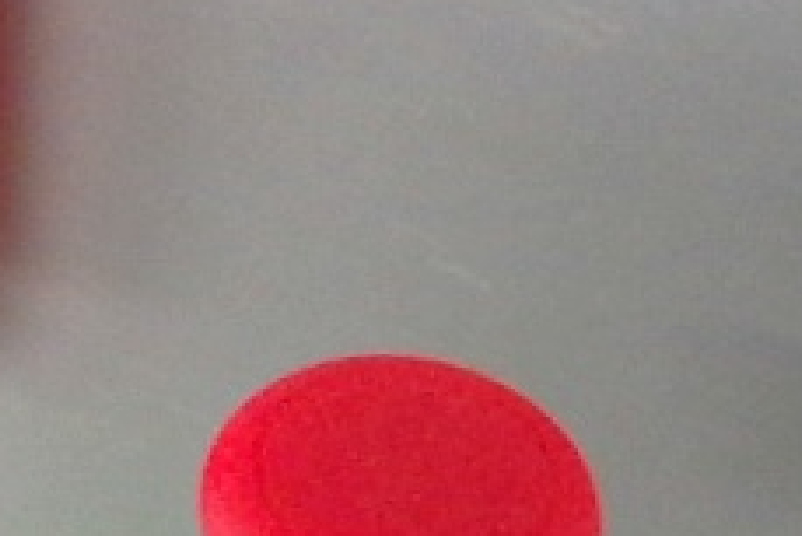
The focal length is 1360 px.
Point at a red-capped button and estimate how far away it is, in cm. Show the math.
Location: (401, 509)
Edge pixels: (201, 509), (597, 509)
Size in the image = 597 - 201 = 396 px
Actual size: about 3.8 cm
Distance from the camera = focal length * actual size / size in the image = 1360 * 3.8 / 396 = 13.1 cm
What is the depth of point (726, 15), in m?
0.253
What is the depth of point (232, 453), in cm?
13.0
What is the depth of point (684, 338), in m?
0.299
